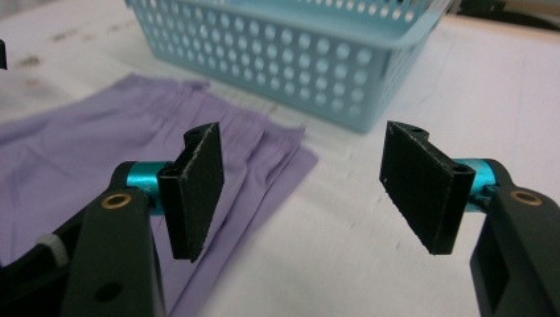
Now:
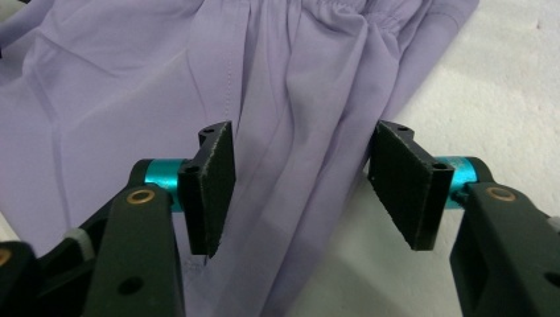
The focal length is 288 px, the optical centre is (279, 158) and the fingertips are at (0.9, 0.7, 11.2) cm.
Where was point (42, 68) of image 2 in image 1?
[22, 171]
